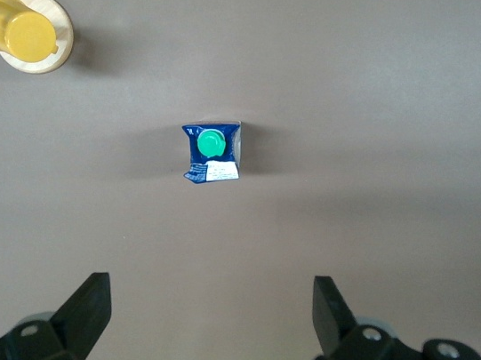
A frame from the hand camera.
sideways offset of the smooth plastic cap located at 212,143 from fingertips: Left by 1.6 centimetres
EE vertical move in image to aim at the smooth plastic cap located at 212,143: Up
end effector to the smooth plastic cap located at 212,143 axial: 25.1 centimetres
